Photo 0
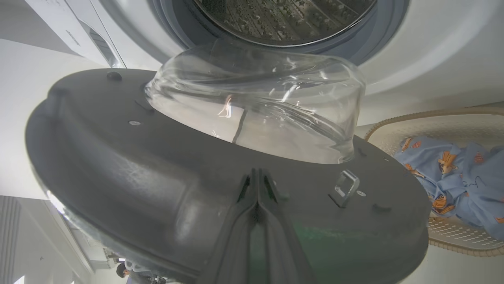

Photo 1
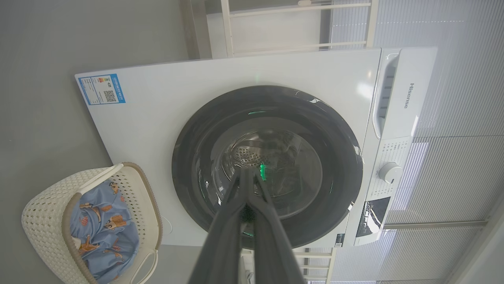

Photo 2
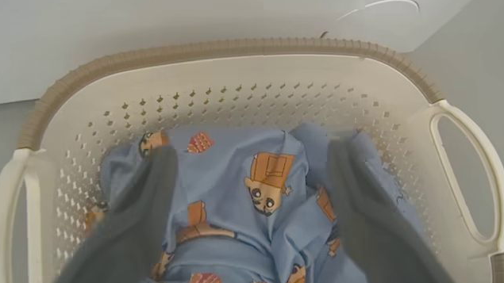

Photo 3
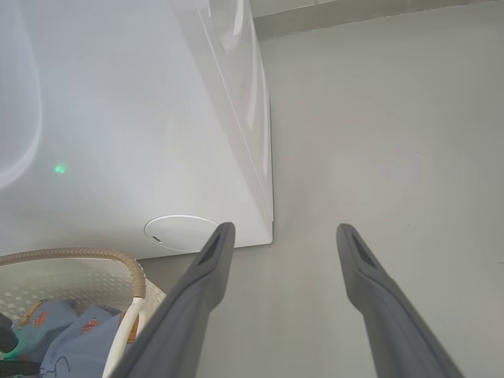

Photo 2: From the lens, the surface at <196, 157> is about 26.8 cm away.
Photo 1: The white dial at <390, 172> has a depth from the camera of 45.9 cm.
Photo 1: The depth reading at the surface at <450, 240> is 146.7 cm.
